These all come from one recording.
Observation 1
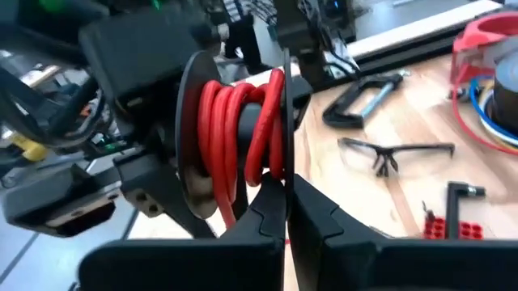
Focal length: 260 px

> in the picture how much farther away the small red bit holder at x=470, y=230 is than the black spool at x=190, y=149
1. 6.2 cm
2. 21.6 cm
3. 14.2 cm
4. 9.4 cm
3
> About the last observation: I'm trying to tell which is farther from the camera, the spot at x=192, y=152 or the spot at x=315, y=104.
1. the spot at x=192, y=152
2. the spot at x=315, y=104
2
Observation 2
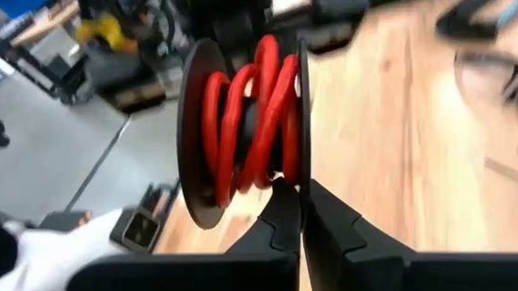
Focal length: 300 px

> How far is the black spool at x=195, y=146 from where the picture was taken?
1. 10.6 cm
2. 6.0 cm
1
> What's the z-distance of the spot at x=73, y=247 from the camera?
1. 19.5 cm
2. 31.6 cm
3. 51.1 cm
3
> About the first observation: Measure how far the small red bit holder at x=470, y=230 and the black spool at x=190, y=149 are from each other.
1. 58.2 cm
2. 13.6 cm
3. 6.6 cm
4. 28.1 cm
4
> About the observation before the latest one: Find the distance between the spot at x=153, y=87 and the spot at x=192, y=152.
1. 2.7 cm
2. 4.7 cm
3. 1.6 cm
2
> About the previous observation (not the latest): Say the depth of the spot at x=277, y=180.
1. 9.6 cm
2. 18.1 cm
1
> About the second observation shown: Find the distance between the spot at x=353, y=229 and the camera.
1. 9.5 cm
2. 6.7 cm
2
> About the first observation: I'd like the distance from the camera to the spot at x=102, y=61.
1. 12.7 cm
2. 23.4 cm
1
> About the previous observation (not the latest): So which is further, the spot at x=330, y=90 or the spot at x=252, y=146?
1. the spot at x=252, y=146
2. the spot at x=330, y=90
2
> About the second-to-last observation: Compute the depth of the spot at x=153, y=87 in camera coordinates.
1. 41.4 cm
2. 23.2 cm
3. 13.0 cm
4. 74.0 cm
3
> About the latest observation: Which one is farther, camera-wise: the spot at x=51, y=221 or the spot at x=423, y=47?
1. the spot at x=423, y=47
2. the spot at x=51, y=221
2
